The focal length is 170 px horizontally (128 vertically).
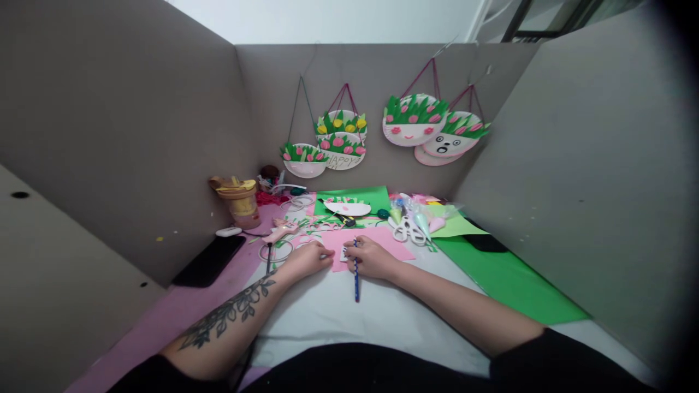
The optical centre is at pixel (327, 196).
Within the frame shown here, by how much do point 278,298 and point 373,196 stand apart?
0.54 metres

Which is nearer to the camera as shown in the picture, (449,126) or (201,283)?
(201,283)

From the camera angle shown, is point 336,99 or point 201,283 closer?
point 201,283

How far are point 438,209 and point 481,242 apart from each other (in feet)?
0.56

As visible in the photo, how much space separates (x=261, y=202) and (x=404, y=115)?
0.61 meters

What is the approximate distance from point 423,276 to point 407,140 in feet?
1.65

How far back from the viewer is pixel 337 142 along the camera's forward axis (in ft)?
1.95

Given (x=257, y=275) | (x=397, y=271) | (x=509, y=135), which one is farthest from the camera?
(x=509, y=135)

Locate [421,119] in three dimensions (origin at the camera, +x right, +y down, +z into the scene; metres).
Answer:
(0.285, -0.310, 0.518)

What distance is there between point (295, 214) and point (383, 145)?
44.3cm

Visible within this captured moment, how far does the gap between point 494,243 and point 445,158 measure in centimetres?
38.5

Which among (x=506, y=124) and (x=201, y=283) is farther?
(x=506, y=124)

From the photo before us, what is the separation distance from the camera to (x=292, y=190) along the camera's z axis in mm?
734

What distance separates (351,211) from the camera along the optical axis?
58.4cm

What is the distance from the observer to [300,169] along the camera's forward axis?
67.6cm

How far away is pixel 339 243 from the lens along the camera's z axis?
0.47 m

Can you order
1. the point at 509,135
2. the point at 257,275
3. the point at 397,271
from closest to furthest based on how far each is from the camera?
the point at 397,271 < the point at 257,275 < the point at 509,135

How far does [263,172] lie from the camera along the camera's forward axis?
68.3 cm

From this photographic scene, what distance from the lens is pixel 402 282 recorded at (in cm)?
31.9

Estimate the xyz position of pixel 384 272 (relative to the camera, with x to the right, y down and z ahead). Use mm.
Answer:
(110, 195, 332)

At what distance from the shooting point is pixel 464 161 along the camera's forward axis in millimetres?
619

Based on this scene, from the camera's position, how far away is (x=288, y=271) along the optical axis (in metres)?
0.31

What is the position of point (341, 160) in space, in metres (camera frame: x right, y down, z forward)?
(0.051, -0.178, 0.632)
